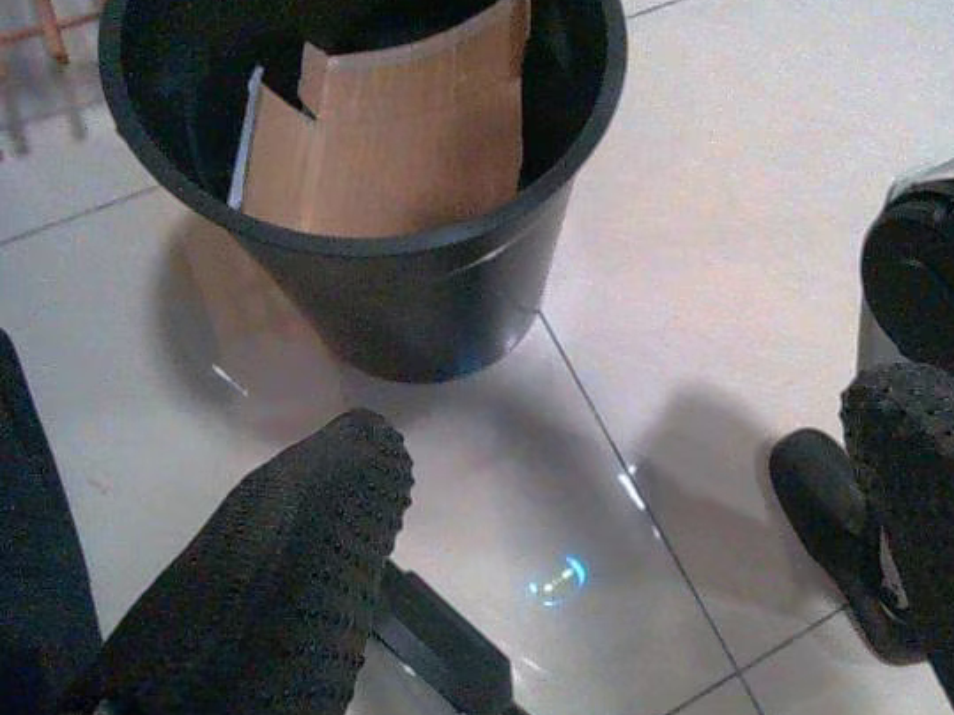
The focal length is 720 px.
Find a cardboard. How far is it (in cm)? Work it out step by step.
Position in the image: (402, 144)
Opposite edges: (243, 179), (522, 87)
Size in pixels = √((522 - 243)² + (179 - 87)²) = 294 px
Real size ≈ 18.7 cm
Distance = focal length · real size / size in pixels = 720 · 18.7 / 294 = 45.8 cm
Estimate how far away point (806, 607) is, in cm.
57.2
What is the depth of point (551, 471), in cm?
59.4
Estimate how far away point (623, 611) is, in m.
0.562
